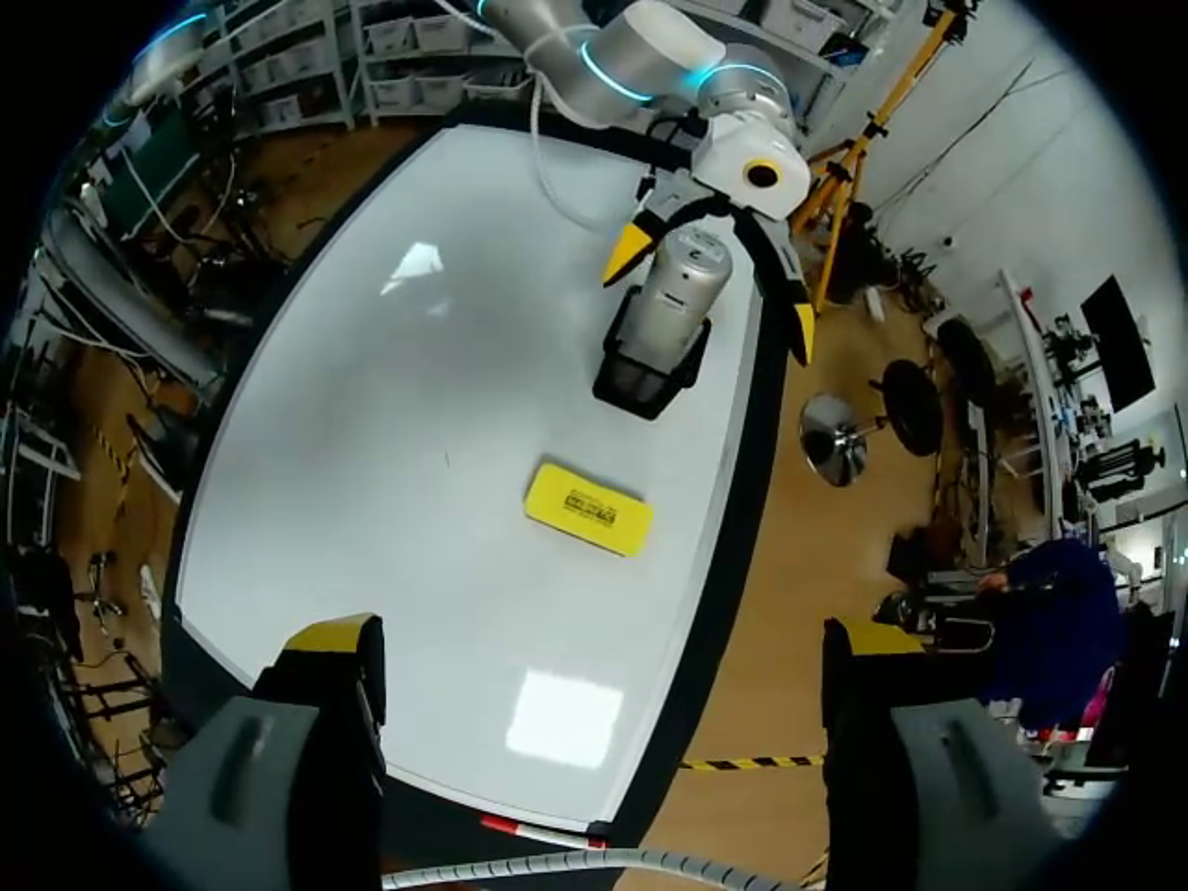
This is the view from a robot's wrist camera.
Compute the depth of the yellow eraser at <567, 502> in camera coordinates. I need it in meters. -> It's 0.333m away.
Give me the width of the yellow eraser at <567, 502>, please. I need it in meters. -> Looks like 0.048m.
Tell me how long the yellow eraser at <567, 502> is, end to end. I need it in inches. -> It measures roughly 4.3in.
